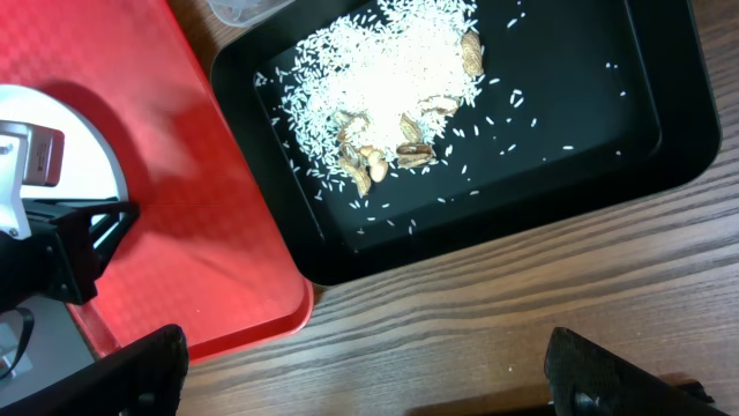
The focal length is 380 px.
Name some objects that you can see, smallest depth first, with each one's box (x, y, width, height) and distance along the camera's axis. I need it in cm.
- black tray: [211, 0, 510, 284]; 23.7 cm
- red tray: [0, 0, 313, 362]; 35.6 cm

